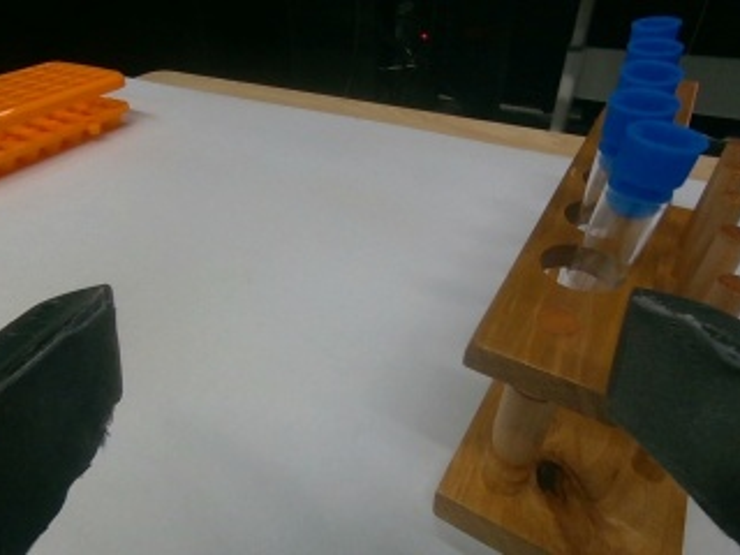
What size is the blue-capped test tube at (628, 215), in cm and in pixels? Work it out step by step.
Actual size ≈ 4.4 cm
Endpoints: (592, 287), (674, 124)
Apparent size = √((674 - 592)² + (287 - 124)²) = 182 px
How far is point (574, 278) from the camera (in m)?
0.141
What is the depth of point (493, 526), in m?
0.155
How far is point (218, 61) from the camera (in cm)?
166.2
